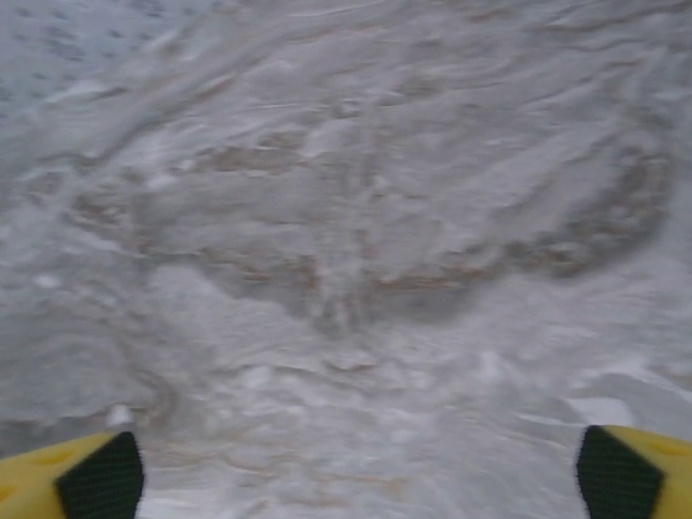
Question: In three-dimensional space, how far apart are pixel (549, 104) and pixel (471, 53)?
(1) 8.1 centimeters (2) 15.3 centimeters
Answer: (1) 8.1 centimeters

Question: Calculate the distance from pixel (142, 136) to pixel (585, 364).
(1) 9.4 centimeters (2) 46.3 centimeters (3) 16.0 centimeters (4) 27.2 centimeters
Answer: (2) 46.3 centimeters

Question: what depth is pixel (549, 104) at
(1) 65.9 centimeters (2) 232.2 centimeters (3) 123.7 centimeters (4) 35.1 centimeters
Answer: (4) 35.1 centimeters

Question: Between pixel (471, 53) and pixel (142, 136), which is nearer the lens?
(1) pixel (142, 136) (2) pixel (471, 53)
Answer: (2) pixel (471, 53)

Question: Can you measure pixel (568, 358) to pixel (564, 10)?
(1) 27.0 centimeters (2) 18.1 centimeters
Answer: (1) 27.0 centimeters

Question: what depth is pixel (564, 10) at
(1) 81.9 centimeters (2) 17.0 centimeters (3) 37.3 centimeters (4) 180.0 centimeters
Answer: (3) 37.3 centimeters

Question: Which is farther out, pixel (568, 358) or pixel (403, 51)?
(1) pixel (568, 358) (2) pixel (403, 51)
Answer: (2) pixel (403, 51)

